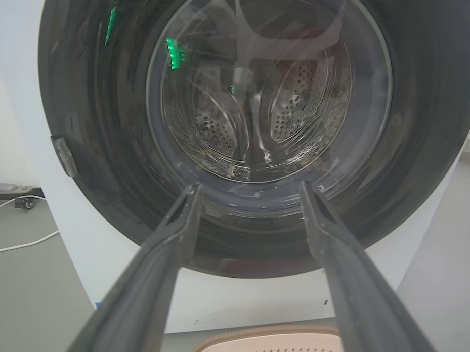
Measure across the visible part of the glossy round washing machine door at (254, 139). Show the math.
True size ~ 49.8 cm
Edge pixels: (52, 139), (465, 139)
Apparent size = 465 - 52 = 413 px
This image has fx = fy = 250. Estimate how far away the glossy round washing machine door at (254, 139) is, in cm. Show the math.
Depth = focal length * true size / apparent size = 250 * 49.8 / 413 = 30.1 cm
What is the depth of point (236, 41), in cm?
30.5
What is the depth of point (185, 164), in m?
0.362
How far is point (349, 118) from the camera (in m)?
0.370
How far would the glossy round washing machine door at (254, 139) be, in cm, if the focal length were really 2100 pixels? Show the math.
Depth = focal length * true size / apparent size = 2100 * 49.8 / 413 = 253.2 cm
